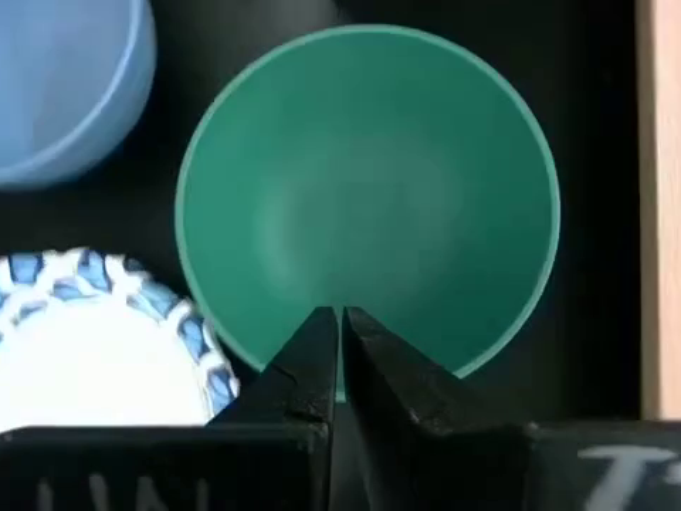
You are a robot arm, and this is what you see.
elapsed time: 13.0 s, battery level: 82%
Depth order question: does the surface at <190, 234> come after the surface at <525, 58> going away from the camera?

No

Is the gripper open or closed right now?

The gripper looks closed, or very nearly so, with its finger tips almost touching.

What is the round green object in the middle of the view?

It looks like an empty green bowl seen from above.

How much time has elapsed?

13.0 s

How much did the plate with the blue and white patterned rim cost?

I can't tell its price from the photo.

